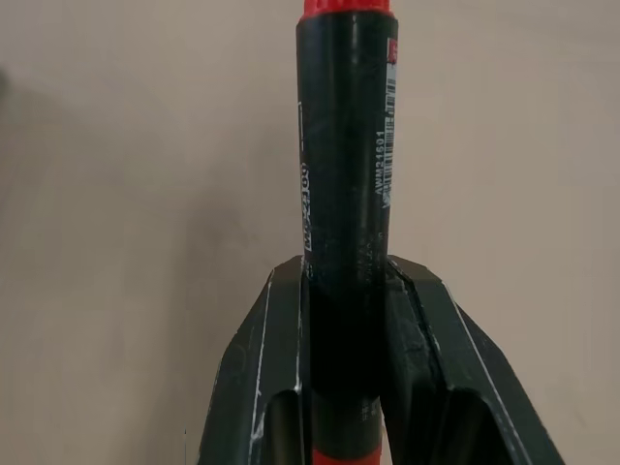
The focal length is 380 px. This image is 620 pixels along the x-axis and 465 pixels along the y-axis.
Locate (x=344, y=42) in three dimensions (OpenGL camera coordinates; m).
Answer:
(0.006, 0.030, -0.061)

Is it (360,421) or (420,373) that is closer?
(420,373)

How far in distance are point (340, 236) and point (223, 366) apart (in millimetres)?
30

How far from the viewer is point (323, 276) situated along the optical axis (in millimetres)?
72

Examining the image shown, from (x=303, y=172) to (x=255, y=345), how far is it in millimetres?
32

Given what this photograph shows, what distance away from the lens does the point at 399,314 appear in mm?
67

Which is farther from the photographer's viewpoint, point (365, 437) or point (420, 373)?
point (365, 437)

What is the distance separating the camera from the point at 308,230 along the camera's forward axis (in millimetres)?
73

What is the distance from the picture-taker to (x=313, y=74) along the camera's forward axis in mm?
64

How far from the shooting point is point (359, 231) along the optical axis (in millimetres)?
69

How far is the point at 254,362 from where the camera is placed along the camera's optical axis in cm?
6.0

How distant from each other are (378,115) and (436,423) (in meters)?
0.050

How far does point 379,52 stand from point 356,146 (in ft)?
0.051

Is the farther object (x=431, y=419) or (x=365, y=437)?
(x=365, y=437)

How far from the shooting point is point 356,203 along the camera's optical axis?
6.7 centimetres

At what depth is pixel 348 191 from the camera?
2.62 inches

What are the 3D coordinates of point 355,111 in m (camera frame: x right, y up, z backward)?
(0.008, 0.020, -0.063)

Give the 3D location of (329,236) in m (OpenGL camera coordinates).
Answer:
(0.004, -0.001, -0.070)

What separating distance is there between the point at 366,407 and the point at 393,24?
2.87 inches

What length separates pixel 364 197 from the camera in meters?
0.067

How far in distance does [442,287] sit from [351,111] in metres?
0.036
